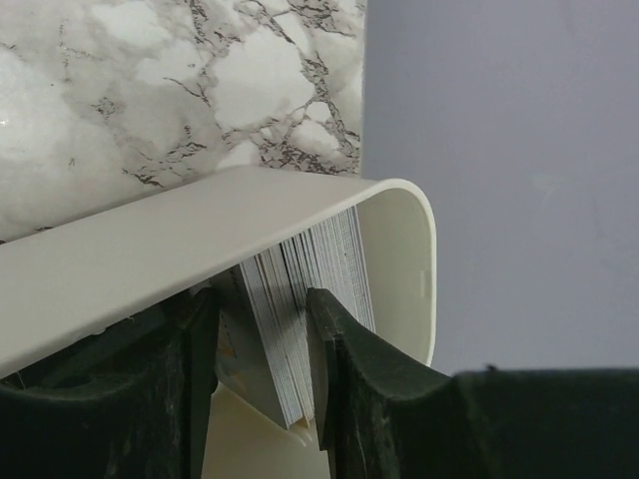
Operator: Could you estimate how far the spot at (242, 99) is from the camera in m?
Robot: 0.184
Operator: Check which of the spot at (627, 347) and the spot at (110, 34) is farther from the camera.
Robot: spot at (627, 347)
Operator: Depth to the spot at (515, 430), please. (Unit: m)
Robot: 0.032
Operator: distance from the spot at (91, 308) to the spot at (515, 430) in m?
Robot: 0.085
Operator: camera to the spot at (91, 308) distance pls
(Unit: m)
Robot: 0.089
